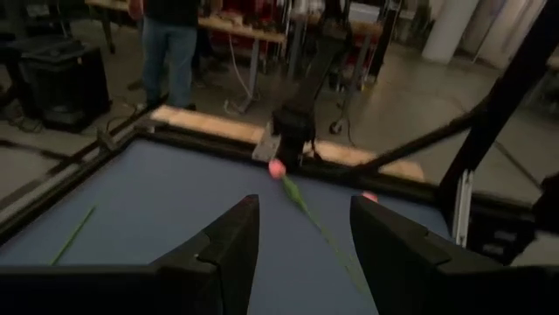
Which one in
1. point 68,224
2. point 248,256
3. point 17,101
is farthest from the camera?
point 17,101

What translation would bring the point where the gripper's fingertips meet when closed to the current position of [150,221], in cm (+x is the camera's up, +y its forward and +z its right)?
(-8.4, 36.3, -22.9)

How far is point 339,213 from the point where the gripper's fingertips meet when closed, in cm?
47.4

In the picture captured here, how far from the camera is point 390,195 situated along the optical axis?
2.084 feet

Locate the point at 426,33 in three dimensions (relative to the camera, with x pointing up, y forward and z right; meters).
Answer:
(2.322, 5.162, 2.679)

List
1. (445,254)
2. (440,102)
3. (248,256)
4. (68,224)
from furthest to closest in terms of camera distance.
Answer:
(440,102) > (68,224) > (248,256) > (445,254)

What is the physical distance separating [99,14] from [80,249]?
4.370 meters

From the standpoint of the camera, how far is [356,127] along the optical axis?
289.3 centimetres

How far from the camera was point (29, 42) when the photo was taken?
2.011 m

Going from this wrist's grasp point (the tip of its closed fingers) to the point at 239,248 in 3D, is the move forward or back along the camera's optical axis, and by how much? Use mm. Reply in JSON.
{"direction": "back", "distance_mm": 36}

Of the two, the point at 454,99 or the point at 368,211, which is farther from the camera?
the point at 454,99

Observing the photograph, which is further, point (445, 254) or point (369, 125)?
point (369, 125)

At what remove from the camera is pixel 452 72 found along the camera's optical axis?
207.93 inches

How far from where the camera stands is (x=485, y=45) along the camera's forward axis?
17.017 ft

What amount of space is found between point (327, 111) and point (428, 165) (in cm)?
118.9

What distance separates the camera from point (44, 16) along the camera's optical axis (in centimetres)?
301.1

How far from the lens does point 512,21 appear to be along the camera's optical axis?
16.054ft

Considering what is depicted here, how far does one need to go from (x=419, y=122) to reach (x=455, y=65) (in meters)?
3.351

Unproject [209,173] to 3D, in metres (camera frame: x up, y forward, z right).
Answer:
(-0.029, 0.605, -0.154)

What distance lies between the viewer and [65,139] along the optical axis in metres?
2.021

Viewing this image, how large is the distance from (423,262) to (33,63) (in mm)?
2533

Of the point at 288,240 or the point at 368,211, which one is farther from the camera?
the point at 288,240

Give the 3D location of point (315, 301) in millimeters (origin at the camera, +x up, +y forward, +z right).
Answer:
(-201, 401, 49)

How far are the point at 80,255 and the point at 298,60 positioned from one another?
2.568m

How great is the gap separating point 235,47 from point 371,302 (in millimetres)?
3589

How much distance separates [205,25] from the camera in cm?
246.2

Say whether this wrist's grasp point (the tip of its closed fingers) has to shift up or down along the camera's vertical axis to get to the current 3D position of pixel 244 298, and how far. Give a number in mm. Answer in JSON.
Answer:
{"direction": "down", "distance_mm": 22}
